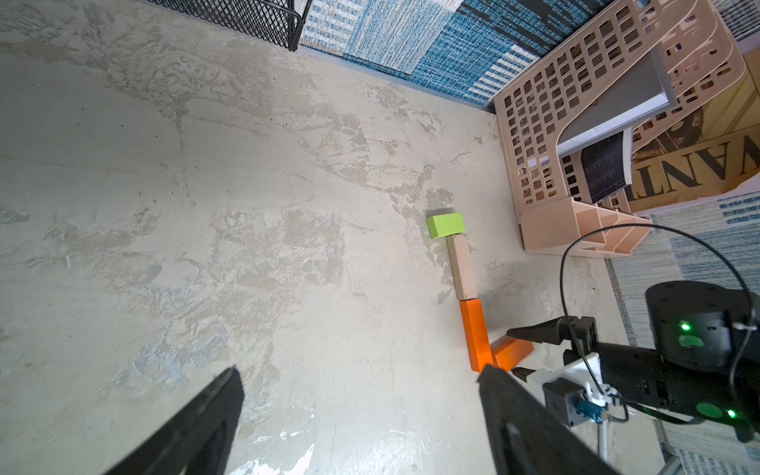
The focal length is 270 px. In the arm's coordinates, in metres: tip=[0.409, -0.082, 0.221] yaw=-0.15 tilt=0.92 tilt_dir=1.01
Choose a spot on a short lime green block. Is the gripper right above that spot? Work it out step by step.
Short lime green block: pixel (444, 225)
Spot straight below the gripper: (277, 352)
Error right in the picture ~ 0.214 m
Error up in the picture ~ 0.156 m
Picture right, in the arm's axes = (cos(yaw), sin(yaw)) = (cos(-0.15), sin(-0.15)) = (0.989, -0.149)
Picture up, in the arm's axes = (-sin(yaw), cos(yaw)) = (0.149, 0.989)
Move = error right * picture right + error up * picture up = 0.214 * (0.989, -0.149) + 0.156 * (0.149, 0.989) = (0.235, 0.122) m
New position = tip + move = (0.409, -0.082) + (0.235, 0.122) = (0.644, 0.040) m
Length of the move = sqrt(0.235**2 + 0.122**2) = 0.265 m
Lined up (within 0.02 m)? 0.265 >= 0.02, so no
